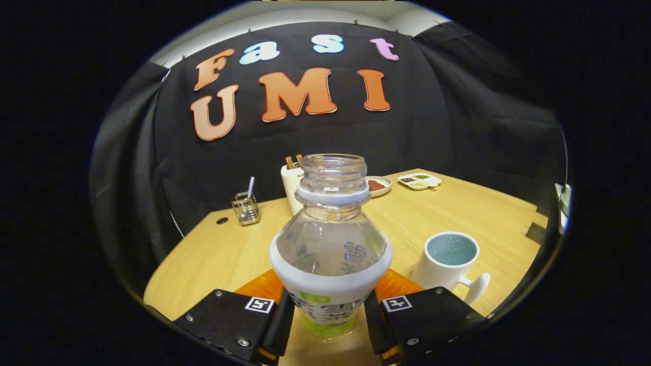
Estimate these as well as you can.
viewer distance to the white container at (x=291, y=185):
44 cm
pixel (x=434, y=232) behind pixel (x=373, y=263) (depth):
25 cm
greater camera distance (the divided condiment tray at (x=419, y=180), the orange coaster at (x=396, y=285)):
the divided condiment tray
distance from camera to pixel (x=425, y=151):
87 cm
proximity winner pixel (x=451, y=226) vs pixel (x=381, y=188):
pixel (x=451, y=226)
